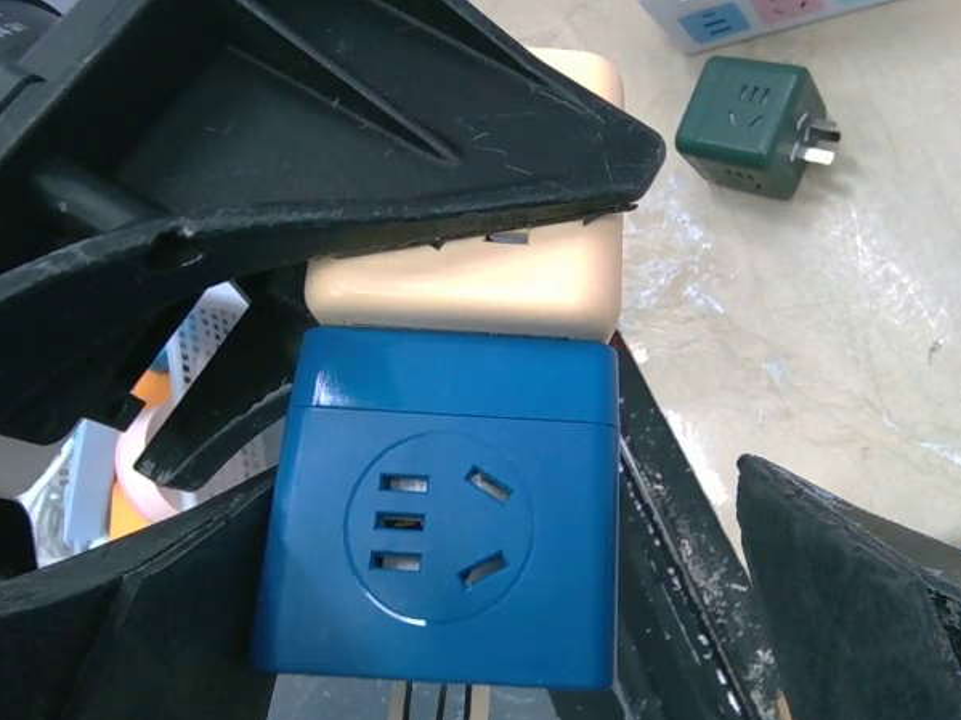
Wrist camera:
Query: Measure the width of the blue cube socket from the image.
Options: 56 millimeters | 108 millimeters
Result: 56 millimeters
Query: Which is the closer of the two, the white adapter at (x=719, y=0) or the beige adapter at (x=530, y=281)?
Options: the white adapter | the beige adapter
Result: the beige adapter
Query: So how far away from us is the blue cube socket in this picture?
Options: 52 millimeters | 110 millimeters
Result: 110 millimeters
